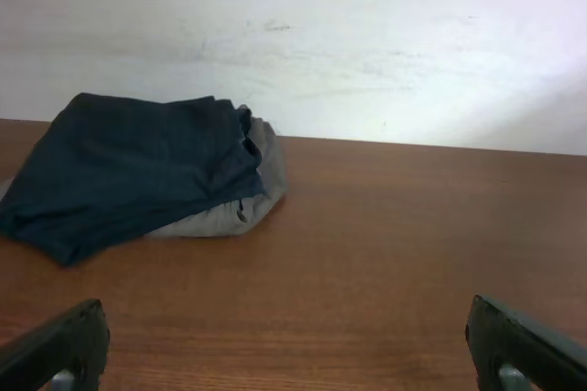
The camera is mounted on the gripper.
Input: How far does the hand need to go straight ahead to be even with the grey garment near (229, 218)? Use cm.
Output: 24.6 cm
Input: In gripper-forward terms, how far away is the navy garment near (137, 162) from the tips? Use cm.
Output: 29.9 cm
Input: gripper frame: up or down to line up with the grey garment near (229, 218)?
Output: down
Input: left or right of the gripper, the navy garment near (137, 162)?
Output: left
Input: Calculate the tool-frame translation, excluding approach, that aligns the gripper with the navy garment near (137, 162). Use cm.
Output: 16.5 cm left, 8.1 cm down
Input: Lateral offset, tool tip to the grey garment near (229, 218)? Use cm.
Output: 6.0 cm left
